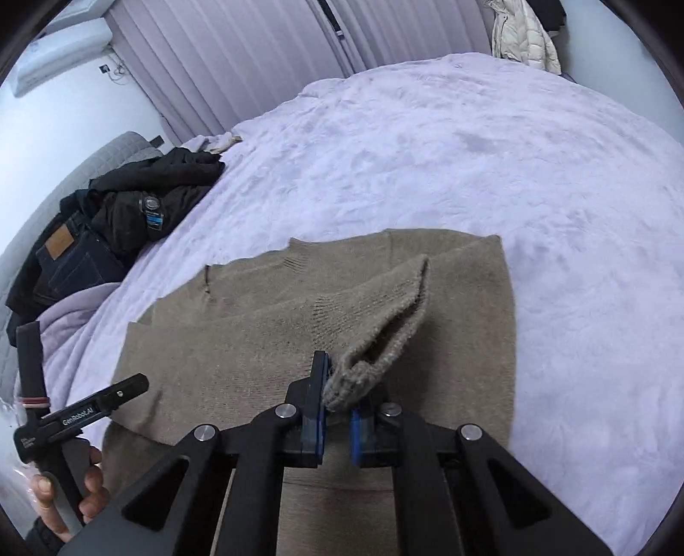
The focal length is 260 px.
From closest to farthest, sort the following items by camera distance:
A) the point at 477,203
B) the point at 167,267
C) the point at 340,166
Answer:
the point at 477,203 → the point at 340,166 → the point at 167,267

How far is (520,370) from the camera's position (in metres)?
0.115

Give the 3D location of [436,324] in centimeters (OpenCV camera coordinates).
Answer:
(5.6, 2.7, 14.6)

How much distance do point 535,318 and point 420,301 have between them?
86 millimetres

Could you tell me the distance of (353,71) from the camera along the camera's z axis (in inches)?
48.11

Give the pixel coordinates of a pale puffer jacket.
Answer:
[522, 33]

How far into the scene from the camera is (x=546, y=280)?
0.454 feet

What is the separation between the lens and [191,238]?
0.422m

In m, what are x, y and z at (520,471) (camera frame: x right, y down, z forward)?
(0.049, 0.051, 0.043)

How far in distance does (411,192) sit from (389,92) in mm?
493

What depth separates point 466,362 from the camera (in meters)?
0.128

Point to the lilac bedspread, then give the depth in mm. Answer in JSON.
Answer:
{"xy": [471, 163], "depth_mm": 237}

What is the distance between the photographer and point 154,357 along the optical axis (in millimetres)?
239

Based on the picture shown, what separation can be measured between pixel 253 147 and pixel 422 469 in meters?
0.819

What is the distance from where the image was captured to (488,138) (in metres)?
0.252

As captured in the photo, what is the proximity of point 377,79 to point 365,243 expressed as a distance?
0.836 metres

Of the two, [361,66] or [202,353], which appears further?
[361,66]

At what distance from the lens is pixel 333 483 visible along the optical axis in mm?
112

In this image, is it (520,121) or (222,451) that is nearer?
(222,451)
